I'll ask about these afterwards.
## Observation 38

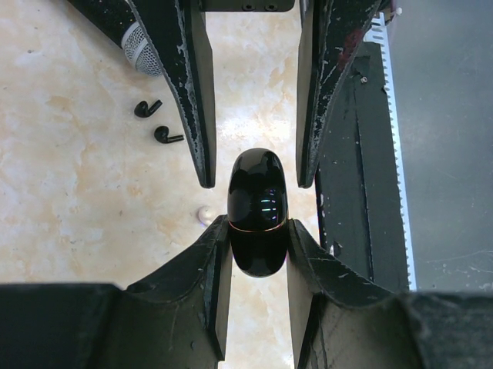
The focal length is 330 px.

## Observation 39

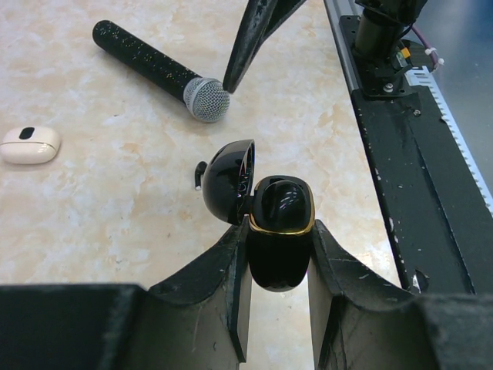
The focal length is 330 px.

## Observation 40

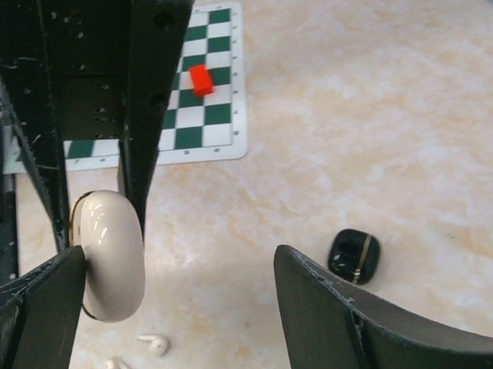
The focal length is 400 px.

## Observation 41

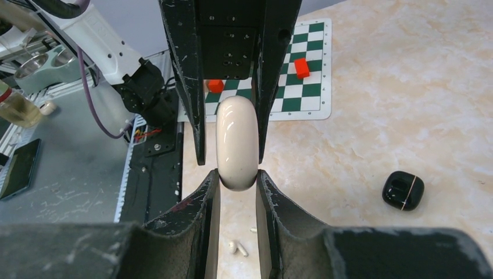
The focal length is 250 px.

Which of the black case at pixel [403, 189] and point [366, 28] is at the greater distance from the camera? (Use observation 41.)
Point [366, 28]
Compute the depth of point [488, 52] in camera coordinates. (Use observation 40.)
56.2 centimetres
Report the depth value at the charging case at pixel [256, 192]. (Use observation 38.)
11.9 centimetres
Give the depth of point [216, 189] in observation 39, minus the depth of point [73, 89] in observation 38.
-21.5 centimetres
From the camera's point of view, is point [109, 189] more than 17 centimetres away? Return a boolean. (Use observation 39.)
True
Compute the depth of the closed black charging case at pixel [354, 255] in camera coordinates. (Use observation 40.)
38.4 centimetres
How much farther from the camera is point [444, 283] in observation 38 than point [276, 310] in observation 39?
14.3 centimetres
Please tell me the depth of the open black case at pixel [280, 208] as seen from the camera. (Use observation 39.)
10.9 centimetres
